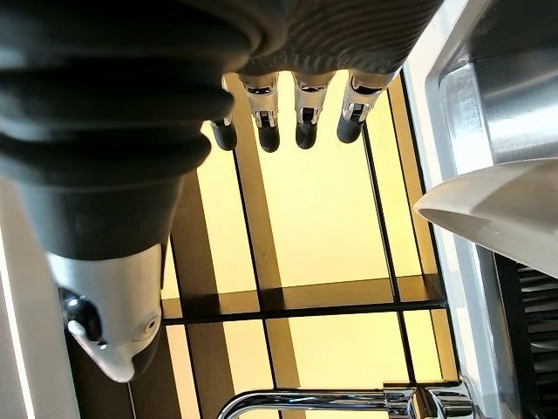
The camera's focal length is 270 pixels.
[INFO] pixel 126,374 distance to camera: 3 inches
[INFO] spatial distance pixel 464,37 to pixel 147,228: 12 inches
[INFO] closest between pixel 246,394 and pixel 147,228: pixel 147,228
[INFO] line length pixel 223,92 to pixel 136,275: 2 inches
[INFO] camera depth of pixel 275,94: 6 inches
